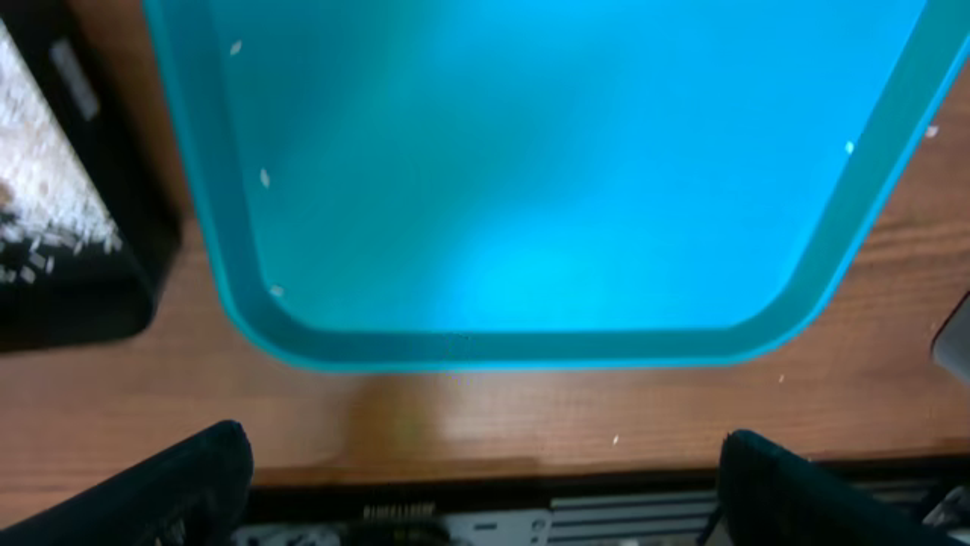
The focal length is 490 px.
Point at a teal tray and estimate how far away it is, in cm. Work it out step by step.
Position in the image: (531, 182)
Opposite edges: (191, 186), (893, 186)
Size in pixels = 893 − 191 = 702 px
Actual size ≈ 30.2 cm
Depth = focal length × actual size / size in pixels = 490 × 30.2 / 702 = 21.1 cm
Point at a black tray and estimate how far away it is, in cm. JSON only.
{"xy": [91, 288], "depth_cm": 22.1}
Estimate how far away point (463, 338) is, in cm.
26.1
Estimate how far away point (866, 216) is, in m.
0.23
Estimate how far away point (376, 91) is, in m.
0.19
